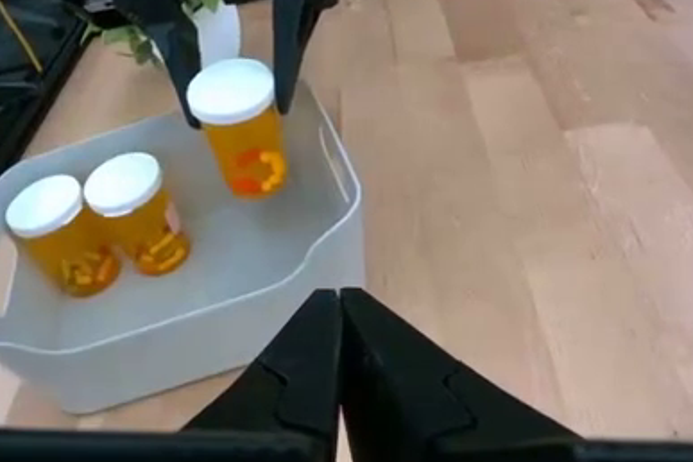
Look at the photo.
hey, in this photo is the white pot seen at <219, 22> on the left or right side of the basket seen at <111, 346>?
right

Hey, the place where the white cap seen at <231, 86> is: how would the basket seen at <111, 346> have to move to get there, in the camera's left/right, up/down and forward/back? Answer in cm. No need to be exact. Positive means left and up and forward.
(-5, +13, +4)

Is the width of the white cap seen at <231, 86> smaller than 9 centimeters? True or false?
true

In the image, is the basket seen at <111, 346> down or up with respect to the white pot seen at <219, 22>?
down

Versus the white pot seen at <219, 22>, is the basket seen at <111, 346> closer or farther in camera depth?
closer

